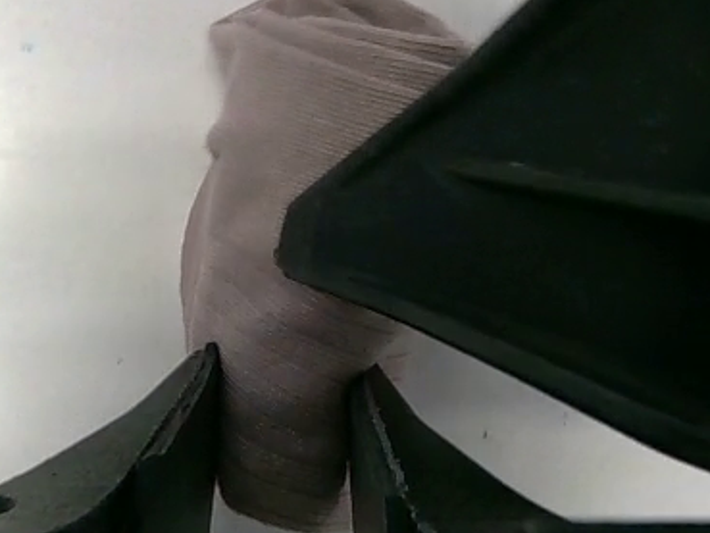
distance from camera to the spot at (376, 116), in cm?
Approx. 12.9 centimetres.
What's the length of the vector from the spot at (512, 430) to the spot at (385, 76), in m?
Approx. 0.108 metres.
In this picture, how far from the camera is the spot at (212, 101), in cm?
Approx. 16.6 centimetres.
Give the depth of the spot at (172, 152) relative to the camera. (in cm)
Approx. 16.2 centimetres.
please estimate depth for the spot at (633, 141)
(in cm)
Approx. 9.2 centimetres.
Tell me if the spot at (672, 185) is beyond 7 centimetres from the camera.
Yes.
